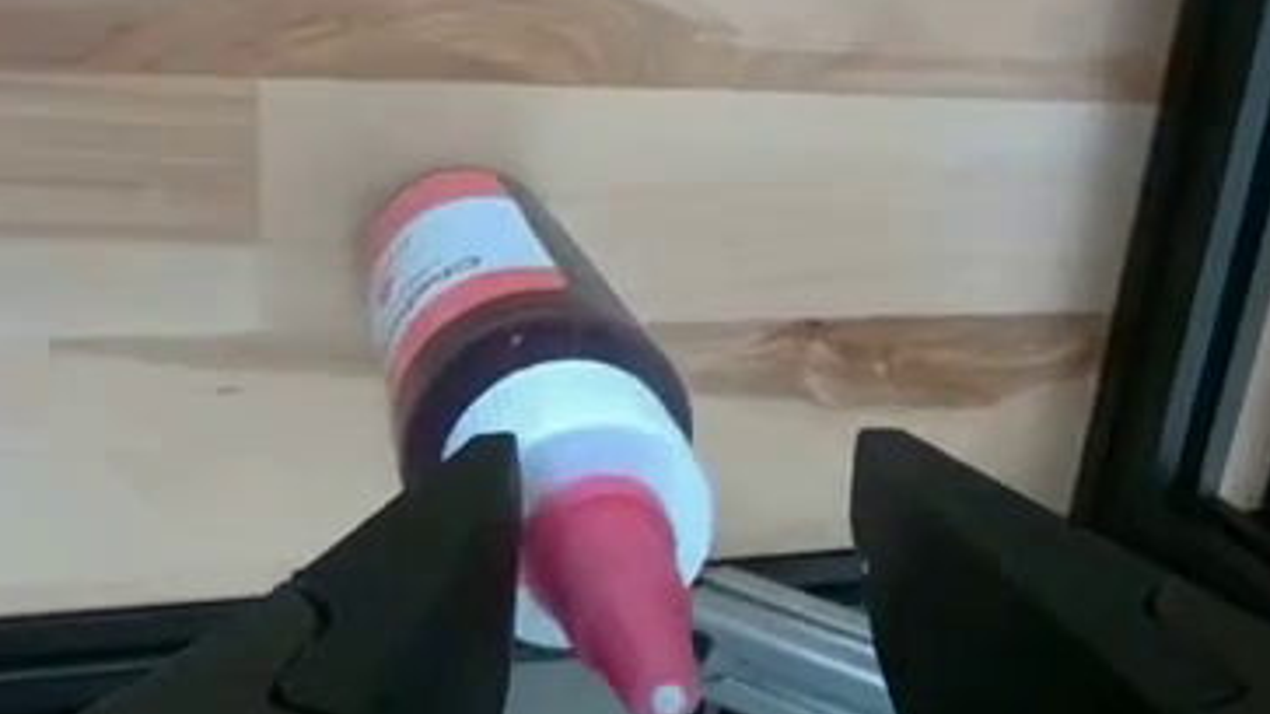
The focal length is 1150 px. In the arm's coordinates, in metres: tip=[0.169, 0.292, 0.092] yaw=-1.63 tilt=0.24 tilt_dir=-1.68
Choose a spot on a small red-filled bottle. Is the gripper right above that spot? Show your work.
Small red-filled bottle: pixel (519, 355)
Spot straight below the gripper: (679, 443)
Error right in the picture ≈ -0.014 m
Error up in the picture ≈ 0.005 m
Picture right, in the arm's axes = (cos(yaw), sin(yaw)) = (cos(-1.63), sin(-1.63)) = (-0.059, -0.998)
Picture up, in the arm's axes = (-sin(yaw), cos(yaw)) = (0.998, -0.059)
Move = error right · picture right + error up · picture up = -0.014 · (-0.059, -0.998) + 0.005 · (0.998, -0.059) = (0.006, 0.014) m
Goal = tip + move = (0.169, 0.292) + (0.006, 0.014) = (0.175, 0.306) m
Distance to move = √(0.006² + 0.014²) = 0.015 m
Lined up (within 0.02 m)? 0.015 < 0.02, so yes
